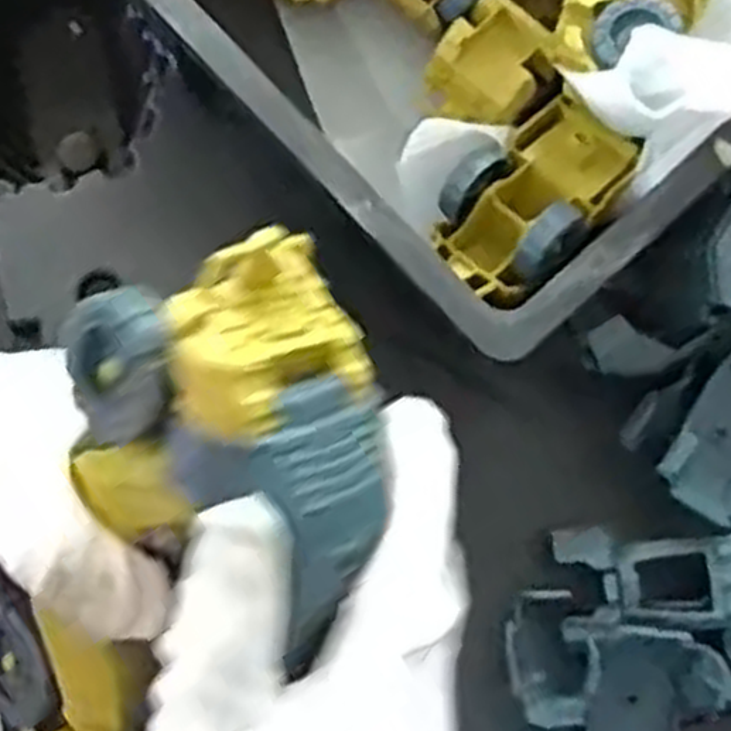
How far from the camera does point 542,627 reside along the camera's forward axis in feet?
1.724

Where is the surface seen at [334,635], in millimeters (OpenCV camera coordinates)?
(-8, 67, 279)

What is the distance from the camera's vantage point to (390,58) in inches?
22.31

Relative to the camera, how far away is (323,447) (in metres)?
0.268

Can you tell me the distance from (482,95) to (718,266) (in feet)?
0.447

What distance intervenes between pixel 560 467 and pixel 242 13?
30.6cm

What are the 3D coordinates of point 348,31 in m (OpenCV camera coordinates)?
(-0.009, -0.179, 0.579)

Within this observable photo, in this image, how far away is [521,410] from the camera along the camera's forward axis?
0.558m

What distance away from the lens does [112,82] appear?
2.232 feet

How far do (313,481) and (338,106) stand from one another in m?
0.352

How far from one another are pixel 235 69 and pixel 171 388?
0.870ft

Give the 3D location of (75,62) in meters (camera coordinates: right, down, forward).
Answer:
(-0.191, -0.199, 0.702)

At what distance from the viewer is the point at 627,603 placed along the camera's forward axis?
520 mm

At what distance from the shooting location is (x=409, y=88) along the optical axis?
56.3 centimetres

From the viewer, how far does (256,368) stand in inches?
10.31

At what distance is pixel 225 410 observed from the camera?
25.7 cm

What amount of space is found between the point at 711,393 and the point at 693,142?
117mm

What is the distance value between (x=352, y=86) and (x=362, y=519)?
0.351 meters
